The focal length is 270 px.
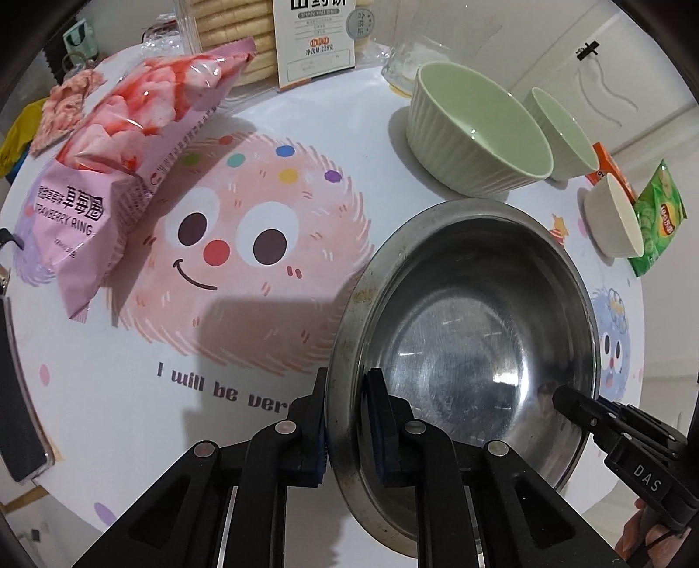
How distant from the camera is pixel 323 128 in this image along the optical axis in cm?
16.6

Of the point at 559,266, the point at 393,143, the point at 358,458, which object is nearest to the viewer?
the point at 358,458

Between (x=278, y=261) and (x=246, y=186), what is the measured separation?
56mm

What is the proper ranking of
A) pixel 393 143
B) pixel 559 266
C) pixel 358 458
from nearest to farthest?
1. pixel 358 458
2. pixel 559 266
3. pixel 393 143

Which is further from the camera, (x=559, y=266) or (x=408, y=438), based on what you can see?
(x=559, y=266)

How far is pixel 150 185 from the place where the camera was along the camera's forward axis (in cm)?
10.1

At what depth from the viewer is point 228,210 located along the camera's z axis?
0.470 ft

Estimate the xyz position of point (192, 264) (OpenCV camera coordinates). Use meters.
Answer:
(-0.091, -0.025, 0.134)

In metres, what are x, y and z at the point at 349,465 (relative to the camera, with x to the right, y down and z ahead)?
(-0.001, 0.056, 0.084)

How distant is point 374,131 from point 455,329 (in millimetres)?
157

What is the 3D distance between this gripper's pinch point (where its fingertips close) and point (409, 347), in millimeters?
37

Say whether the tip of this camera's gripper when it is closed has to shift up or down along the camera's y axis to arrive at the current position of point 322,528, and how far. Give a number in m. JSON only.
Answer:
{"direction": "down", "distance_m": 0.105}

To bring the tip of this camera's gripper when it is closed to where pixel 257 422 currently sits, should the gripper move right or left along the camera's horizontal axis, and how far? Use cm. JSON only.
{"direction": "left", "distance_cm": 5.0}

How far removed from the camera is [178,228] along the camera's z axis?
13.5 centimetres

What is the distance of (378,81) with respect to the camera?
188 millimetres

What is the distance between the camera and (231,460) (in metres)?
0.066

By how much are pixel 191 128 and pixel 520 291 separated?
217 mm

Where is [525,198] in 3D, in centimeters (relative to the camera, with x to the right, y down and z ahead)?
(16.7, -10.4, 20.3)

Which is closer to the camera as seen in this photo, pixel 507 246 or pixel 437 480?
pixel 437 480

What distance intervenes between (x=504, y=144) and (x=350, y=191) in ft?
0.497

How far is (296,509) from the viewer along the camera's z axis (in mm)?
126

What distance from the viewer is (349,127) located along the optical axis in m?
0.170

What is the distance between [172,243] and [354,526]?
21.0 cm

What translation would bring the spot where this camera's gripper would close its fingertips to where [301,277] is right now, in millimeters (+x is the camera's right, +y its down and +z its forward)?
(-28, -51, 17)

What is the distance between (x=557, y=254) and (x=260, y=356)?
0.180 meters

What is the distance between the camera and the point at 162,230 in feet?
0.433
